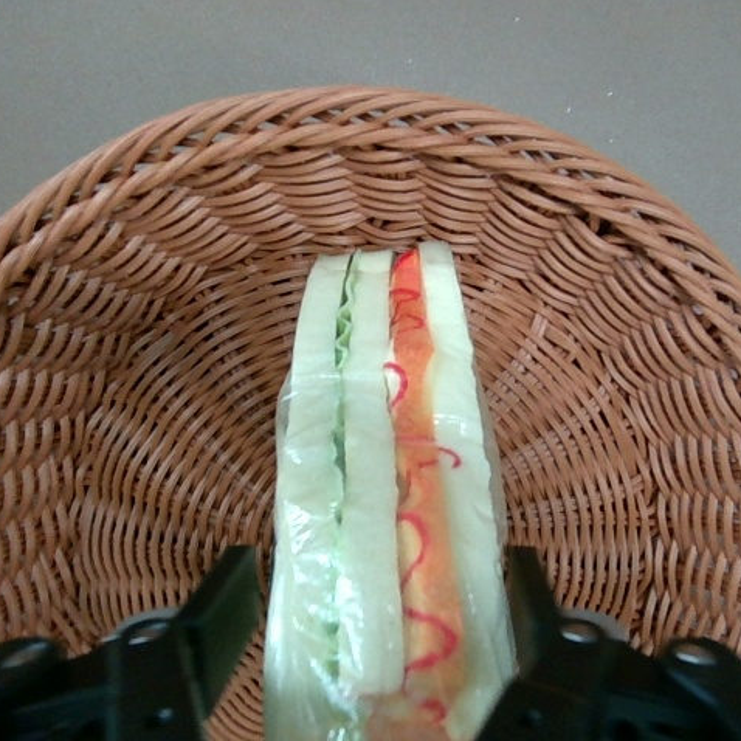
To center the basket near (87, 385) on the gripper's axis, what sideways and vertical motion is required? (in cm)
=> Left 10.6 cm, up 4.2 cm.
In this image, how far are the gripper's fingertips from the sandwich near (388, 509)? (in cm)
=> Approx. 3.2 cm.
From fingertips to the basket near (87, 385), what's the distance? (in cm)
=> Approx. 12.6 cm.
